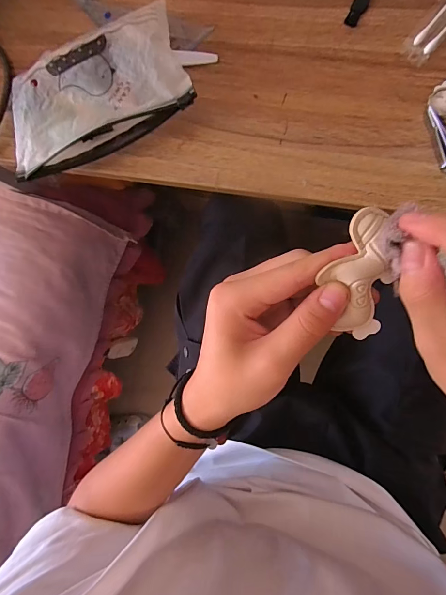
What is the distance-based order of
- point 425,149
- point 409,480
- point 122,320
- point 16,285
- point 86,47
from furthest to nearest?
1. point 122,320
2. point 16,285
3. point 409,480
4. point 86,47
5. point 425,149

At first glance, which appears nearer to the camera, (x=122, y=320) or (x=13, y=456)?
(x=13, y=456)

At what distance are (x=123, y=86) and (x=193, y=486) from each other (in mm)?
377

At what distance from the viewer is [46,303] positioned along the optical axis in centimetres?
56.4

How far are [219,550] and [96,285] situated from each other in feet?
1.63

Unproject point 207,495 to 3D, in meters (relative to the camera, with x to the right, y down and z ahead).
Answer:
(-0.016, 0.205, 0.350)

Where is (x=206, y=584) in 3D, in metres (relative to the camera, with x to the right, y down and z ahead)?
(-0.012, 0.210, 0.247)

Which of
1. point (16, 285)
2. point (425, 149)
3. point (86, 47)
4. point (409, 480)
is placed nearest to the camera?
point (425, 149)

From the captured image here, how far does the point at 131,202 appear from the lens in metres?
0.67

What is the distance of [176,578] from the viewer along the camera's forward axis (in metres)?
0.25

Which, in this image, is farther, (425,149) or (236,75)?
(236,75)

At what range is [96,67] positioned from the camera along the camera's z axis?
11.60 inches

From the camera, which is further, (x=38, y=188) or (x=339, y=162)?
(x=38, y=188)

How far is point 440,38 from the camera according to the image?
0.27 meters

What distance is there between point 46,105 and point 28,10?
11.9 cm

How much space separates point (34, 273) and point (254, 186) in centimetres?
41.8

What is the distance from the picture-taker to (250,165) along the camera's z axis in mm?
293

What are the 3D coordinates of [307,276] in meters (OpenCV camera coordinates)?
(0.046, -0.011, 0.188)

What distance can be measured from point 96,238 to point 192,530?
48.2 cm

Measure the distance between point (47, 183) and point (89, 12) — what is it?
281 mm

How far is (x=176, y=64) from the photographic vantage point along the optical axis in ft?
0.93

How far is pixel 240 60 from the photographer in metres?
0.30

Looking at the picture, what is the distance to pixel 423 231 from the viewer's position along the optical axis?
6.19 inches
